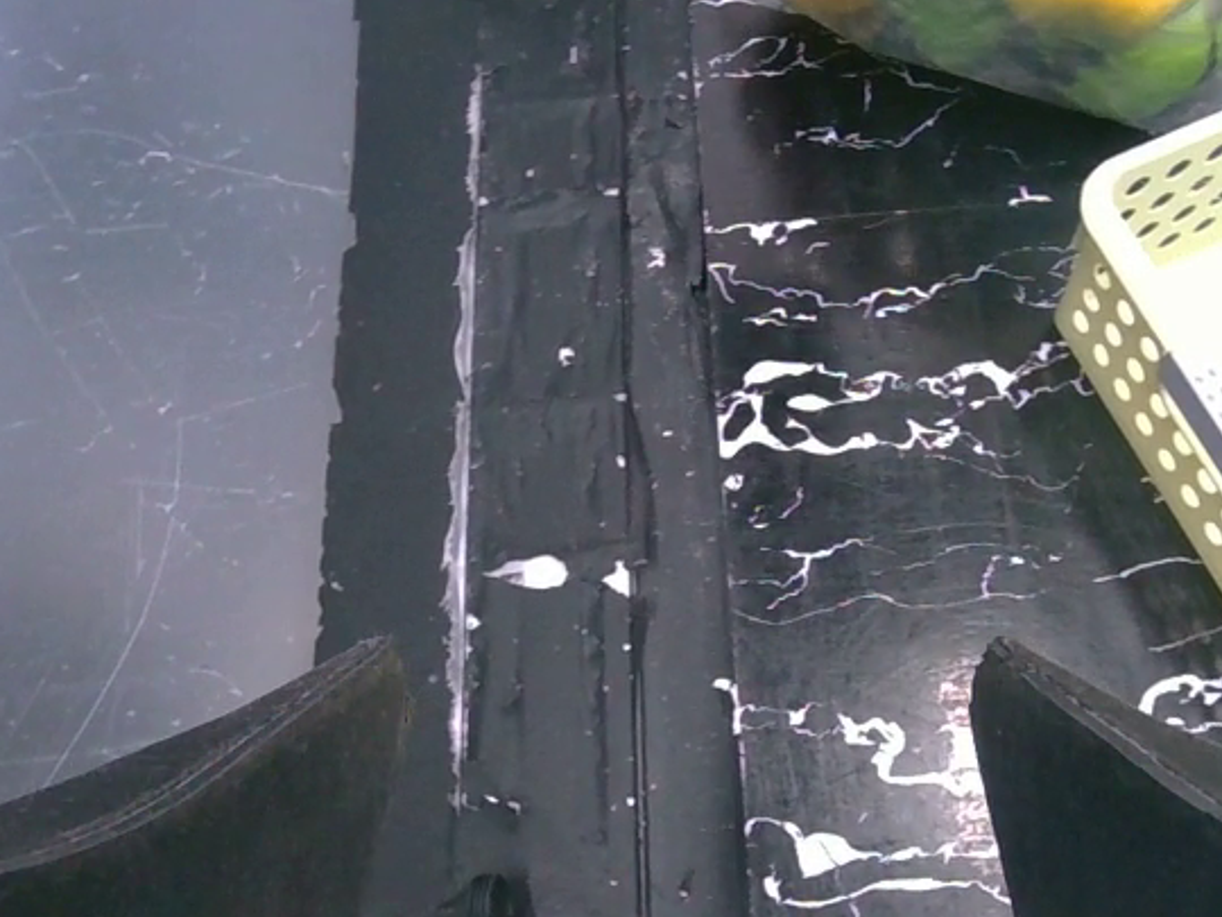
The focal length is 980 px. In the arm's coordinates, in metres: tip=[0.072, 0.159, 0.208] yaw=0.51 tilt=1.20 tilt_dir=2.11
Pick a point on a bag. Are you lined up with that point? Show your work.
Bag: at (1125, 48)
Spot straight below the gripper: (716, 772)
Gap right in the picture ≈ 0.150 m
Gap up in the picture ≈ 0.237 m
Picture right, in the arm's axes = (cos(yaw), sin(yaw)) = (cos(0.51), sin(0.51)) = (0.873, 0.488)
Picture up, in the arm's axes = (-sin(yaw), cos(yaw)) = (-0.488, 0.873)
Move = gap right × picture right + gap up × picture up = 0.150 × (0.873, 0.488) + 0.237 × (-0.488, 0.873) = (0.015, 0.280) m
New position = tip + move = (0.072, 0.159) + (0.015, 0.280) = (0.087, 0.439) m
Distance to move = √(0.015² + 0.280²) = 0.280 m
Lined up (within 0.02 m)? 0.280 ≥ 0.02, so no
